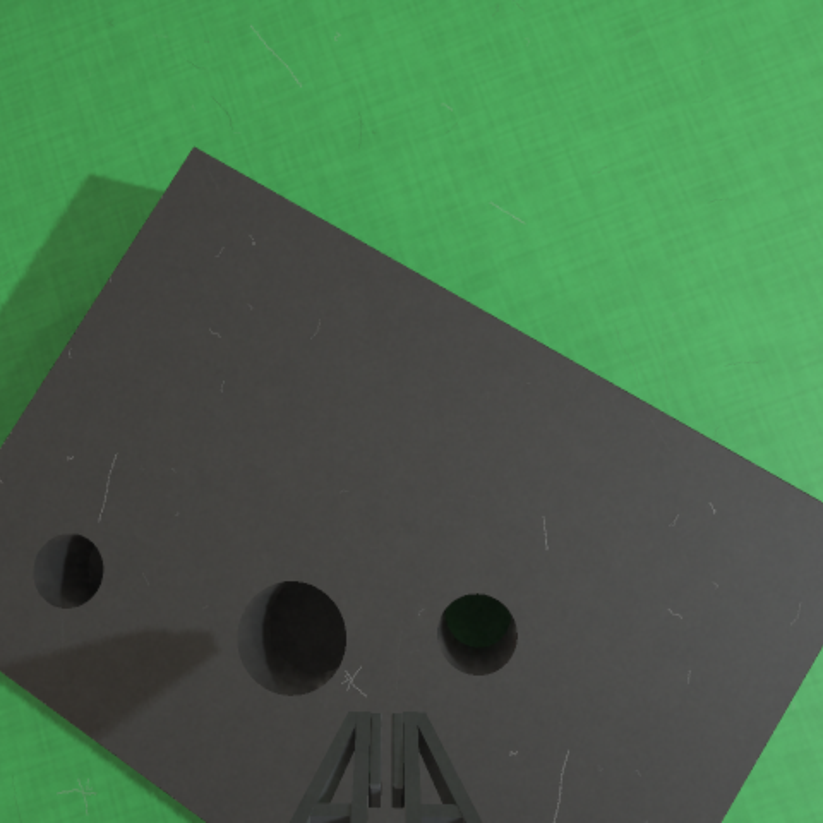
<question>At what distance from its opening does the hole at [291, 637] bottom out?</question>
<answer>3.5 cm</answer>
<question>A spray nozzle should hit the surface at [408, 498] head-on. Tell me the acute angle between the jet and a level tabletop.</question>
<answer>90°</answer>
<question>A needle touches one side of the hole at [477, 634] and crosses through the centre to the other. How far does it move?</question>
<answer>2.0 cm</answer>
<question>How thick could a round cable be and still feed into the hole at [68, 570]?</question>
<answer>2.0 cm</answer>
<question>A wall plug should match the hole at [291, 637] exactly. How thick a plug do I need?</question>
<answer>2.9 cm</answer>
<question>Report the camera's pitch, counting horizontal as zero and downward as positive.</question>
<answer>81°</answer>
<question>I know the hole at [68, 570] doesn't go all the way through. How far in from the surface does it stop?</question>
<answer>3.3 cm</answer>
